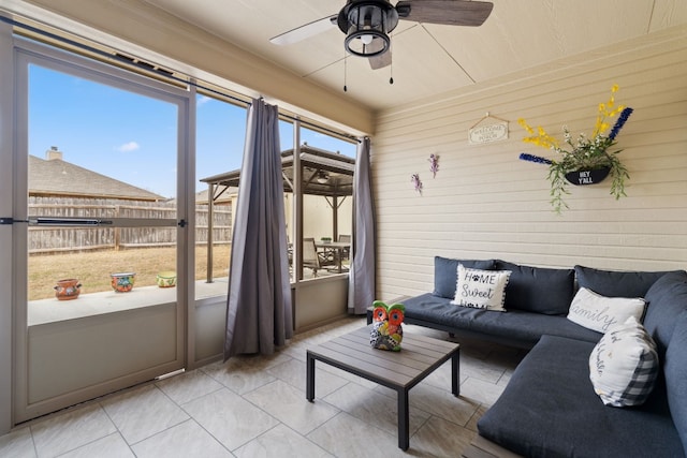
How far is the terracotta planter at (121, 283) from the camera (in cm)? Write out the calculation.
Endpoints: (110, 281), (135, 281)
Actual size ≈ 19.0 cm
Size in pixels = 135 - 110 = 25 px
Focal length ≈ 320 px
Depth = focal length × actual size / size in pixels = 320 × 19.0 / 25 = 243.2 cm
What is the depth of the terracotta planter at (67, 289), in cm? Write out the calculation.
Endpoints: (53, 289), (80, 289)
Actual size ≈ 19.0 cm
Size in pixels = 80 - 53 = 27 px
Depth = focal length × actual size / size in pixels = 320 × 19.0 / 27 = 225.2 cm
